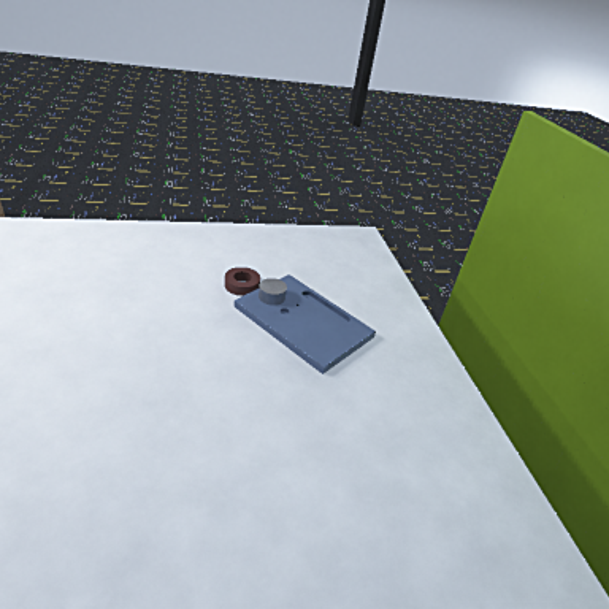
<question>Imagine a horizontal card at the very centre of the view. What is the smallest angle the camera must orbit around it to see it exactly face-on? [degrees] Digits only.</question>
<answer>53</answer>
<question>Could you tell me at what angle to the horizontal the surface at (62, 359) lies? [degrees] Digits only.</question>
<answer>0</answer>
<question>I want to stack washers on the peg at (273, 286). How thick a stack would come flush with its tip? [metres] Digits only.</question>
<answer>0.02</answer>
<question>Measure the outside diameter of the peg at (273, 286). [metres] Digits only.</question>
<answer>0.05</answer>
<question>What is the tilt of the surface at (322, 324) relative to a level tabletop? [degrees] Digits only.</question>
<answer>1</answer>
